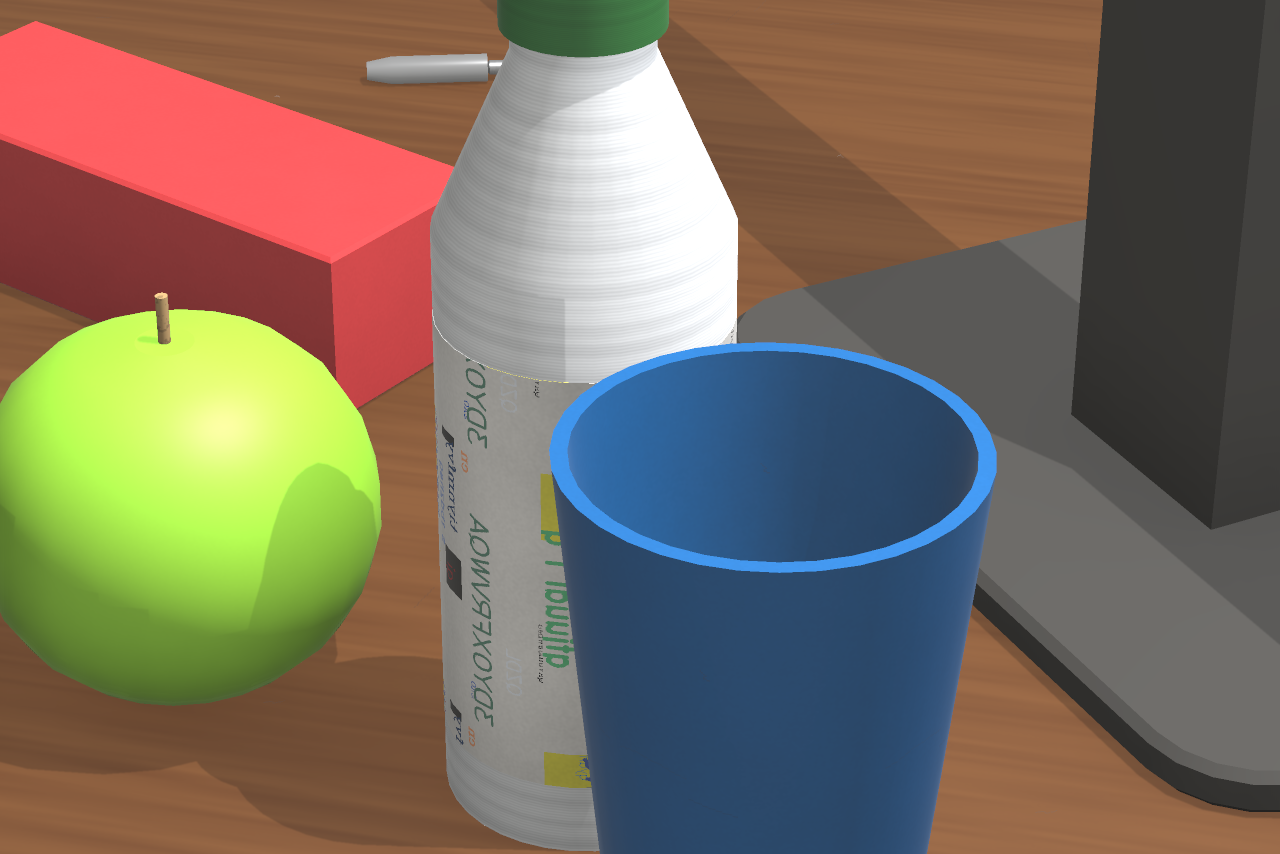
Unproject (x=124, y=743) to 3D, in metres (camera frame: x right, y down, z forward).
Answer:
(-0.103, 0.063, 0.689)

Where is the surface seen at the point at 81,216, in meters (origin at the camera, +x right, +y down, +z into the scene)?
(-0.134, -0.050, 0.825)

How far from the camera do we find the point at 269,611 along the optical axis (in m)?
0.67

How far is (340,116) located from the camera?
0.94m

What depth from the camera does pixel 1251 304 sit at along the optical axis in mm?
715

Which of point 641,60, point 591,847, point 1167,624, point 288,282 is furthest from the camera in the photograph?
point 288,282

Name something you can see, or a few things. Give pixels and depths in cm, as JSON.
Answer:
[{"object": "block", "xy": [211, 207], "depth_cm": 79.9}, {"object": "bottle", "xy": [525, 324], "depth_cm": 60.3}]

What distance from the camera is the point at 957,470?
581mm

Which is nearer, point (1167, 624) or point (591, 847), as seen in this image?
point (591, 847)

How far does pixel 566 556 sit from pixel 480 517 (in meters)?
0.07

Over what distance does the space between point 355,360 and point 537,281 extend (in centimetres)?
20.3

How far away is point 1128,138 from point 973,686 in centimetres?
12.3

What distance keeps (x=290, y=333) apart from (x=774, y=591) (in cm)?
28.0

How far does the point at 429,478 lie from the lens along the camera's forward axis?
777 millimetres

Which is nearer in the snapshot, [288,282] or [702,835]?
[702,835]

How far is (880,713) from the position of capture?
1.837 ft

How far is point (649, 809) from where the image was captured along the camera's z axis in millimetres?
576

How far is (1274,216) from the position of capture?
27.81 inches
